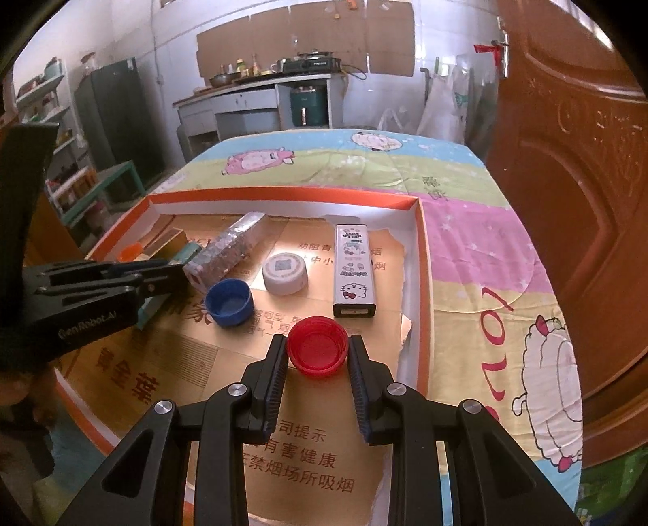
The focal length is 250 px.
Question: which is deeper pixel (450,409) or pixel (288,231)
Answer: pixel (288,231)

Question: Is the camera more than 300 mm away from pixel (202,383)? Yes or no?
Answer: no

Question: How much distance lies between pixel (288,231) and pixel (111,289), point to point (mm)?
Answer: approx. 147 mm

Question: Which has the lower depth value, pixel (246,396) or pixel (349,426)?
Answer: pixel (246,396)

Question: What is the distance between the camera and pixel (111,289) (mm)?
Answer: approx. 90 mm

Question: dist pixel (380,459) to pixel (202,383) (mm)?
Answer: approx. 105 mm

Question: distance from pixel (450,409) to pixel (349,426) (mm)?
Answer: approx. 56 mm

